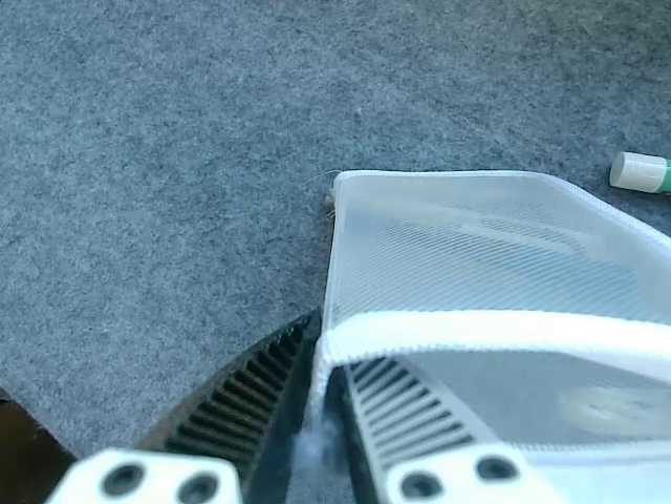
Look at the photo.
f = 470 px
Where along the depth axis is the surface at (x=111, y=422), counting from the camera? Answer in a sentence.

The surface at (x=111, y=422) is at a depth of 28.1 centimetres.

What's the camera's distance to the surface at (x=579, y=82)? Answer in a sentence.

The camera is separated from the surface at (x=579, y=82) by 30.1 centimetres.

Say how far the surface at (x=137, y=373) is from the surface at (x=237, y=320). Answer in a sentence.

A string stretched from the surface at (x=137, y=373) to the surface at (x=237, y=320) would measure 6.7 centimetres.

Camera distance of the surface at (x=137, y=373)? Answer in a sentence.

The range from the camera to the surface at (x=137, y=373) is 28.6 centimetres.

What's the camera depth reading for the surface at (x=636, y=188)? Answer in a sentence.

From the viewpoint of this photo, the surface at (x=636, y=188) is 26.8 centimetres away.

